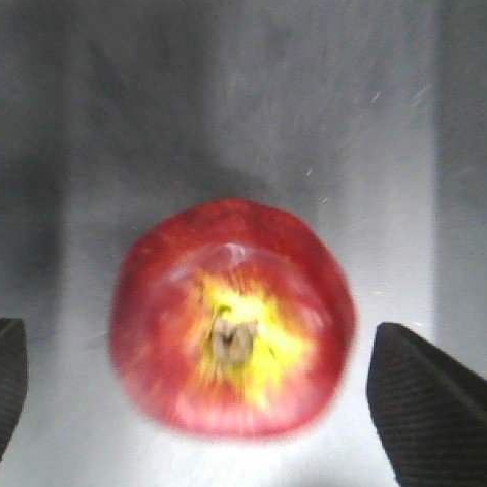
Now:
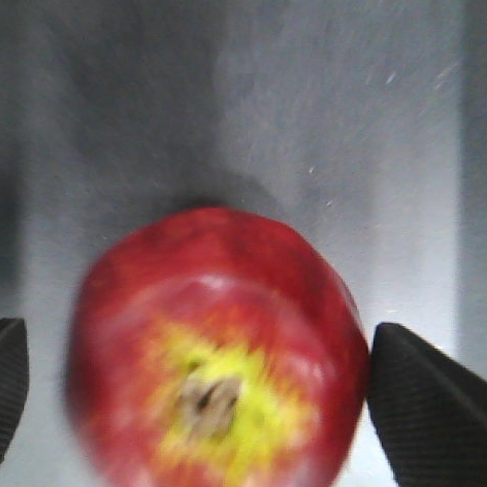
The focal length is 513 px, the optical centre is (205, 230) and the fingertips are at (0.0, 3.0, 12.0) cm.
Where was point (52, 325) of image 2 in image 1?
[89, 302]
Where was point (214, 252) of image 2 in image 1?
[239, 227]
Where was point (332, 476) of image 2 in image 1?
[328, 396]
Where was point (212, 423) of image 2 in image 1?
[236, 353]
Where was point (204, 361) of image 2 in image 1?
[230, 306]
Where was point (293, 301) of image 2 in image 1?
[300, 265]
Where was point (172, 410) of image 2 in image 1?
[205, 343]
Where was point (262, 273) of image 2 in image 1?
[276, 244]
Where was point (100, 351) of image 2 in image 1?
[149, 298]
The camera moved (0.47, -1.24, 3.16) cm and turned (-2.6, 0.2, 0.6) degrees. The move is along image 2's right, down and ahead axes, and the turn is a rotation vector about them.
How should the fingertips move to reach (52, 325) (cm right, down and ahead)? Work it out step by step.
In image 1: (89, 302)
Lens distortion: small
Corrected for the turn = (89, 302) rotated by (2.6, -0.2, -0.6) degrees = (88, 280)
Disparity in y = 280 - 325 = -45 px
Pixels from centre = 280 - 230 = 50 px
Depth = (focal length * move down - pixels from centre * move ahead) / disparity = (513 * (-1.24) - 50 * 3.16) / (-45) = (-636.12 - 158) / (-45) = -794.12 / (-45) = 17.6 cm
Right of the camera = (x - centre x) * depth / focal length = (52 - 205) * 17.6 / 513 = -5.2 cm
Down from the camera = (y - centre y) * depth / focal length = (325 - 230) * 17.6 / 513 = 3.3 cm
Offset = (right, down, depth) - fingertips = (-5.2, 3.3, 17.6) - (0.0, 3.0, 12.0) = (-5.2, 0.3, 5.6) cm
Between the fingers? no
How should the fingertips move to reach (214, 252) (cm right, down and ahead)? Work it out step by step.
In image 1: (239, 227)
Lens distortion: small
Corrected for the turn = (239, 227) rotated by (2.6, -0.2, -0.6) degrees = (237, 203)
Disparity in y = 203 - 252 = -49 px
Pixels from centre = 203 - 230 = -27 px
Depth = (focal length * move down - pixels from centre * move ahead) / disparity = (513 * (-1.24) - (-27) * 3.16) / (-49) = (-636.12 - (-85.32)) / (-49) = -550.8 / (-49) = 11.2 cm
Right of the camera = (x - centre x) * depth / focal length = (214 - 205) * 11.2 / 513 = 0.2 cm
Down from the camera = (y - centre y) * depth / focal length = (252 - 230) * 11.2 / 513 = 0.5 cm
Offset = (right, down, depth) - fingertips = (0.2, 0.5, 11.2) - (0.0, 3.0, 12.0) = (0.2, -2.5, -0.8) cm
Between the fingers? no
